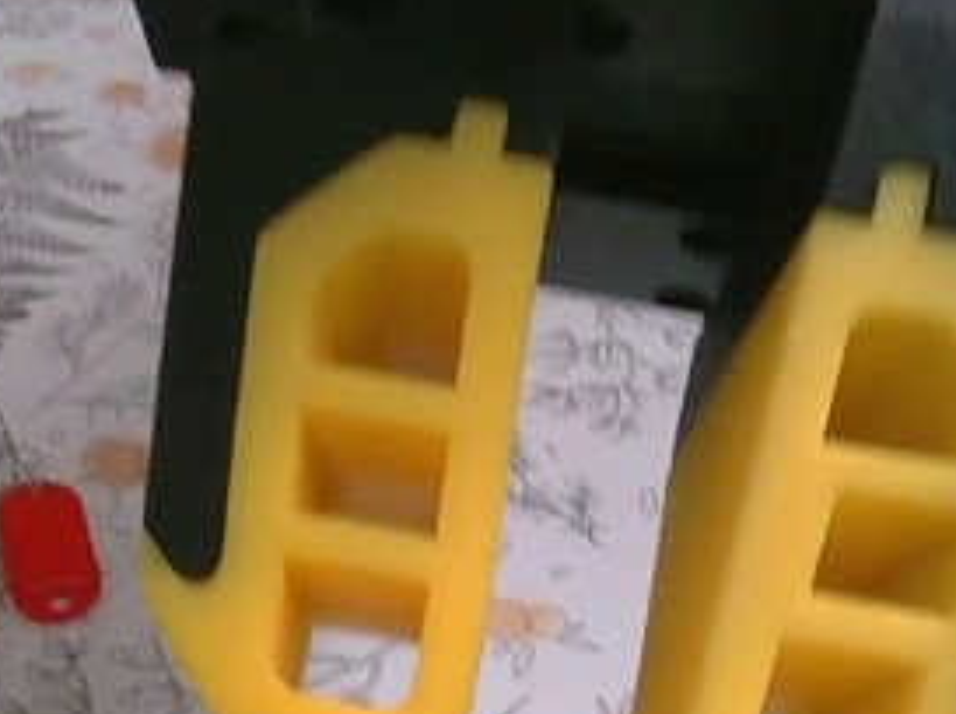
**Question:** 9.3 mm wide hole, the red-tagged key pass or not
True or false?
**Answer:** False.

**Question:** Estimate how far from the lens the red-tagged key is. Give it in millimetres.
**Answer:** 339 mm.

